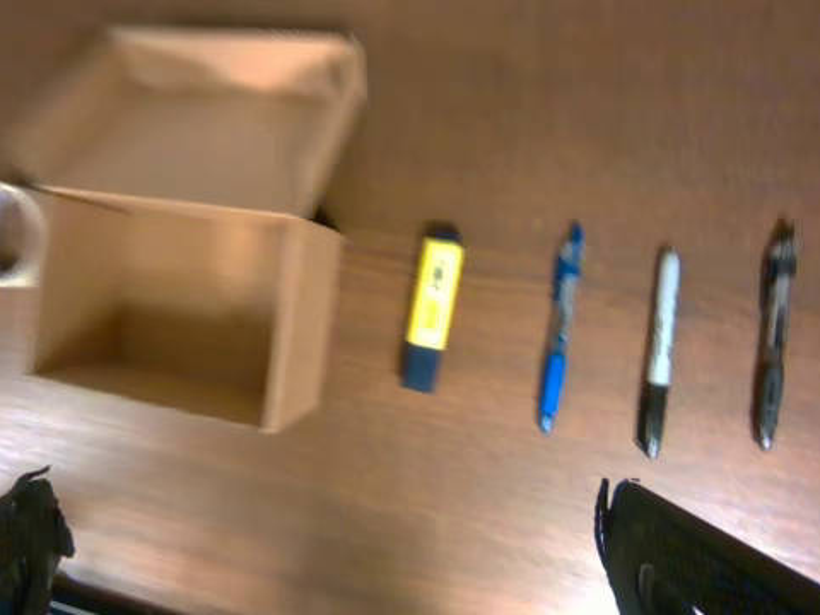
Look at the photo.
### Reading the image from left to right, which do you come to first, the dark pen near (778, 274) or the blue pen near (569, 262)?
The blue pen.

### If the wrist camera were remounted upside down, on which side of the blue pen near (569, 262) would the gripper show up in its photos, left or right?
Right.

